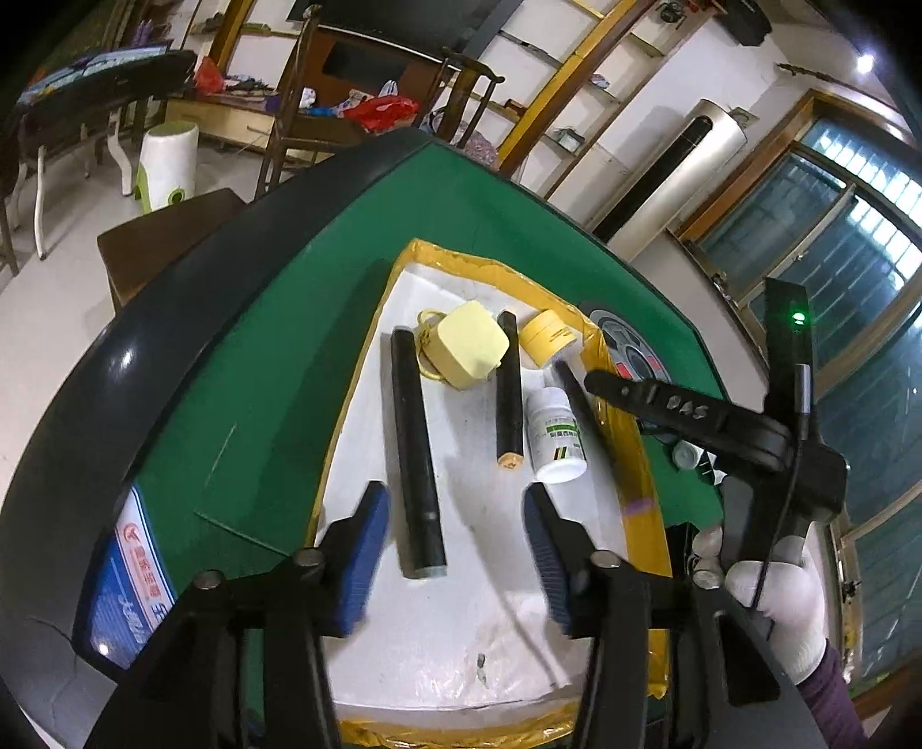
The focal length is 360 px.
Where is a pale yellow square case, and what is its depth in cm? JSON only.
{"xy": [470, 352], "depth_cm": 21.7}
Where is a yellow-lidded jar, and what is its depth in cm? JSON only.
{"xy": [549, 337], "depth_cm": 25.8}
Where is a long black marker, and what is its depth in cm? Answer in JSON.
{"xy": [416, 461], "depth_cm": 16.5}
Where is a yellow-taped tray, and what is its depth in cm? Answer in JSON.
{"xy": [637, 461], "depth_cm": 21.6}
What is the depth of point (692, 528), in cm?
24.3
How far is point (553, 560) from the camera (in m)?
0.08
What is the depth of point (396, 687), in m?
0.11
